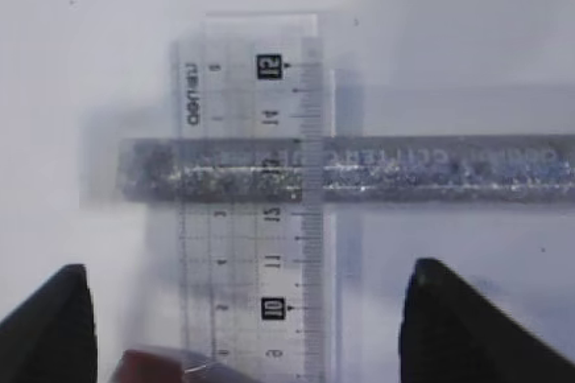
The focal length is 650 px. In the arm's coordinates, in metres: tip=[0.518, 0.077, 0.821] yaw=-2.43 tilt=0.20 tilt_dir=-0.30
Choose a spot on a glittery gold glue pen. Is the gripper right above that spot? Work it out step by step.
Glittery gold glue pen: at (354, 171)
Where the gripper would land: (249, 247)
Gap right in the image ≈ 0.021 m
Gap up in the image ≈ 0.016 m
Image right, in the arm's axes = (cos(yaw), sin(yaw)) = (cos(-2.43), sin(-2.43)) = (-0.757, -0.653)
Image up, in the arm's axes = (-sin(yaw), cos(yaw)) = (0.653, -0.757)
Move = gap right × image right + gap up × image up = 0.021 × (-0.757, -0.653) + 0.016 × (0.653, -0.757) = (-0.005, -0.026) m
Target = tip + move = (0.518, 0.077) + (-0.005, -0.026) = (0.513, 0.051) m
Length of the move = √((-0.005)² + (-0.026)²) = 0.026 m
Lined up (within 0.02 m)? 0.026 ≥ 0.02, so no
